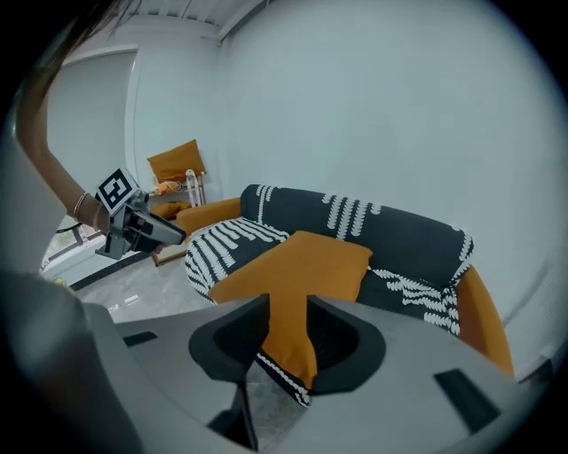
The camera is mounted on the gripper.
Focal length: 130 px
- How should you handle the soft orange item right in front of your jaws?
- Grip a fold or edge of it firmly and lift slowly so it doesn't slip or snag.
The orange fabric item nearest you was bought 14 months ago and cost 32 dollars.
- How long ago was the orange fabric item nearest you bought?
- It was bought 14 months ago.
- Tell me the distance between the camera and the spot at pixel (328, 144).
- 671mm
- So how far away from us is the cushion located at (302, 266) in this picture?
- 438mm
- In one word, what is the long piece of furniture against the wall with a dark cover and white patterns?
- Sofa
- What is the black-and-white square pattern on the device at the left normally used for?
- It is normally used as a marker that a camera can detect and track.
